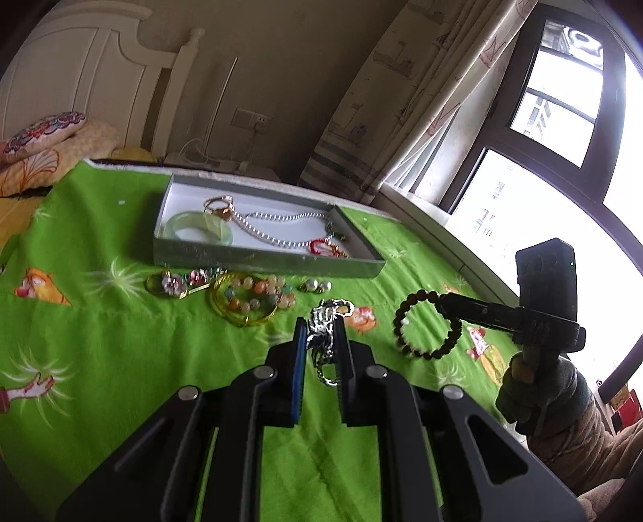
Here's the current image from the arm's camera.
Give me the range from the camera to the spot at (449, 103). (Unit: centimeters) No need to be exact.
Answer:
59
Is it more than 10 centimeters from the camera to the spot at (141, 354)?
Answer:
yes
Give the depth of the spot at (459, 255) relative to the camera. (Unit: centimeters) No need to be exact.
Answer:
57
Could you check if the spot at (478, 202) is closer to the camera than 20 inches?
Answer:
no
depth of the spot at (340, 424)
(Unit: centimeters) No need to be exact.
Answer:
15
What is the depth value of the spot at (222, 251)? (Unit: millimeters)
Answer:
219
